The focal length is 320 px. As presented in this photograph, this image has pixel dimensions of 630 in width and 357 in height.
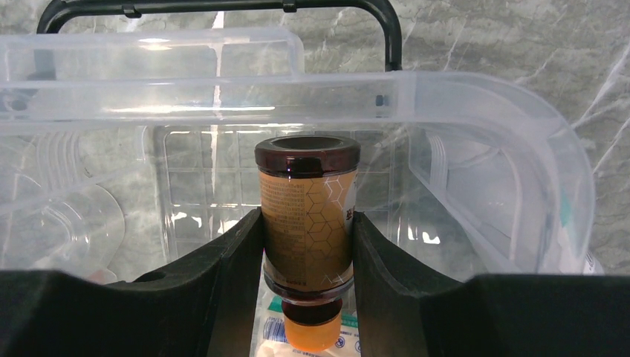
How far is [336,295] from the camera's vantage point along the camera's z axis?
0.135m

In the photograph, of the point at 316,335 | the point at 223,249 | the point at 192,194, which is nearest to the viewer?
the point at 223,249

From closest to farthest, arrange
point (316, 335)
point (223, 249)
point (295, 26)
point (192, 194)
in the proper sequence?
point (223, 249) < point (316, 335) < point (295, 26) < point (192, 194)

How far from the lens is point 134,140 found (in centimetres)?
18.7

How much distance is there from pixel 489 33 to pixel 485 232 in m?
0.106

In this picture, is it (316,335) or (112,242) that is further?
(112,242)

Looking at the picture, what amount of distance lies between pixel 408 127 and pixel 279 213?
88mm

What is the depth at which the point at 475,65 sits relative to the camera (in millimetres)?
164

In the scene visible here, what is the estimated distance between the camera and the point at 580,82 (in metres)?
0.162

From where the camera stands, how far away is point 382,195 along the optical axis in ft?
0.598

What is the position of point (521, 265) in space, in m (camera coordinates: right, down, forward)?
(0.106, 0.046, 0.168)

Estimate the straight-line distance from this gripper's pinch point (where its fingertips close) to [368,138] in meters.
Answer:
0.057

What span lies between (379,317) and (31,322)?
0.067 meters

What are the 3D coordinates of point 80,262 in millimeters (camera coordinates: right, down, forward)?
(-157, 56, 208)

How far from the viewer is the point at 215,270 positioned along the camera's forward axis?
0.081 m

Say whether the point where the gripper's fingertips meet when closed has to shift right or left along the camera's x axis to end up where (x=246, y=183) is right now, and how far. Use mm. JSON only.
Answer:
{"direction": "left", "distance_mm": 38}

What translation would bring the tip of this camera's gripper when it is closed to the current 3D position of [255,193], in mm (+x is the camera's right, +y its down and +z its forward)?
(-32, -9, 38)

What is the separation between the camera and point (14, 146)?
0.193 meters

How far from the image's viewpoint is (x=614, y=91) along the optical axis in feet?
0.529

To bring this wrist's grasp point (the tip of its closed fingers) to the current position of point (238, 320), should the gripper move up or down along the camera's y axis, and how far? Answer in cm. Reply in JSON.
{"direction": "down", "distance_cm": 2.6}

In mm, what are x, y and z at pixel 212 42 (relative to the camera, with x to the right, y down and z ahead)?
(-54, -67, 161)

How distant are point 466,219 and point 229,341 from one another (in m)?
0.143

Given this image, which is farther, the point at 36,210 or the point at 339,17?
the point at 36,210

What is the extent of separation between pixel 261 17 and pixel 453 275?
0.180m

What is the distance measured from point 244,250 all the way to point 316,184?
0.035 metres

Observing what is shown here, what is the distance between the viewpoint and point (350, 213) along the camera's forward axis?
0.131 meters

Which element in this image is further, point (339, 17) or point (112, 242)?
point (112, 242)
